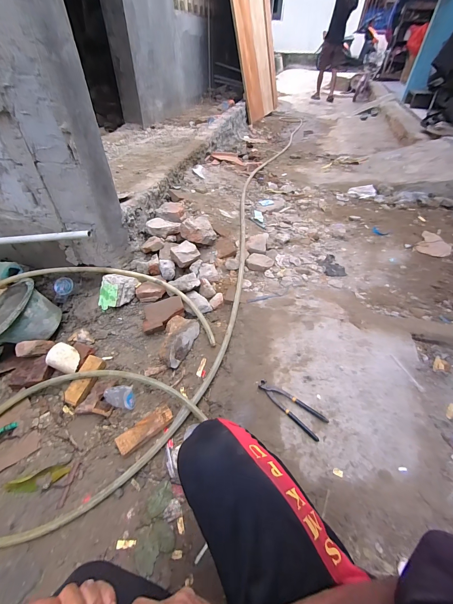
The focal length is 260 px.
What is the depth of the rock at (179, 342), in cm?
95.4
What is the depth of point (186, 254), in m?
1.136
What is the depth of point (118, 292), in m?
1.019
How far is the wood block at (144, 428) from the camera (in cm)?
78.5
